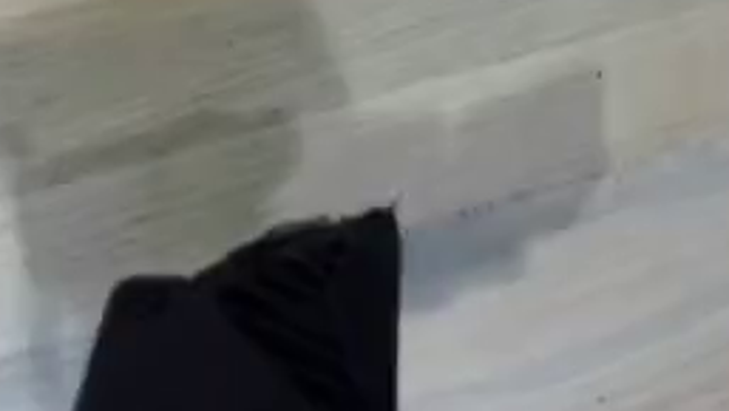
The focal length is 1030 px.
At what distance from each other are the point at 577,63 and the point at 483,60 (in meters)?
0.035

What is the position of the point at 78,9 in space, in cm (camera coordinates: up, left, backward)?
(5.6, 8.1, -29.5)

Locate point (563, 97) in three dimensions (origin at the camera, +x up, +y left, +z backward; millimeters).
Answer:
(37, -68, -350)

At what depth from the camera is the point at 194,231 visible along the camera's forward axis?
32.1 centimetres

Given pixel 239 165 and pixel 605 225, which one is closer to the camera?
pixel 239 165

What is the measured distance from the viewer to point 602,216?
0.368 metres

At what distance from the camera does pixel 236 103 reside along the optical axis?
1.036 ft

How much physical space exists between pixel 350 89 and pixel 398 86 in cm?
1.6

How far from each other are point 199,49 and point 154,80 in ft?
0.053

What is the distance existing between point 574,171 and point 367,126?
0.260ft

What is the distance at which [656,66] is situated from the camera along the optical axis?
359mm

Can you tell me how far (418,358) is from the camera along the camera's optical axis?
35.7 cm

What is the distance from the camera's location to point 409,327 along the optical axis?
35.2cm

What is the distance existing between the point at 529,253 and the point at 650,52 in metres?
0.083

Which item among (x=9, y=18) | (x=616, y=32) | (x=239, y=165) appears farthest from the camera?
(x=616, y=32)

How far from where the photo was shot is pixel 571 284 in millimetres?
370

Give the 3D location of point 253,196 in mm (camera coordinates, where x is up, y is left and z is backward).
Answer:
(3, 34, -325)

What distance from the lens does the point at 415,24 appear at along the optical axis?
32.8 centimetres

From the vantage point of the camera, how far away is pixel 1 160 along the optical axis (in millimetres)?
298

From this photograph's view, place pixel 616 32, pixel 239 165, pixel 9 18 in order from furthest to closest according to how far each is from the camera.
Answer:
1. pixel 616 32
2. pixel 239 165
3. pixel 9 18

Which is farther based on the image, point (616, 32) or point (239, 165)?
point (616, 32)

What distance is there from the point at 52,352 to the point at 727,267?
24.4cm
